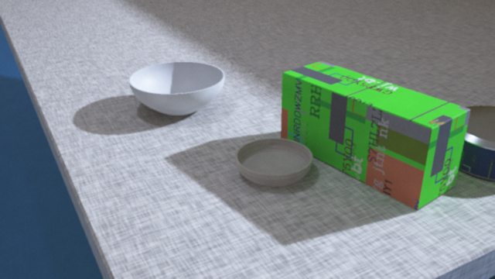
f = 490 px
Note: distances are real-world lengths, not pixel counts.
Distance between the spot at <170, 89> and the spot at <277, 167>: 20.1 centimetres
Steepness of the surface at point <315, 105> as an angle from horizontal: 90°
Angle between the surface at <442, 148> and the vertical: 0°
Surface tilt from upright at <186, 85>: 48°
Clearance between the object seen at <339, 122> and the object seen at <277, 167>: 0.9 centimetres
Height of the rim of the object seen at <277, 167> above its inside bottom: 1.1 centimetres
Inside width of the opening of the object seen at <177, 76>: 9.7 centimetres
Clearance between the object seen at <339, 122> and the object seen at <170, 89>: 8.3 centimetres
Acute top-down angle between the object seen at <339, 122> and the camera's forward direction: 39°
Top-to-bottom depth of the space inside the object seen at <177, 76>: 3.3 centimetres
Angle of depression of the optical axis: 27°
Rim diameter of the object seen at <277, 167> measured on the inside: 6.1 centimetres
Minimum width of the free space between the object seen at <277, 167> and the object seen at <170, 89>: 8.5 centimetres
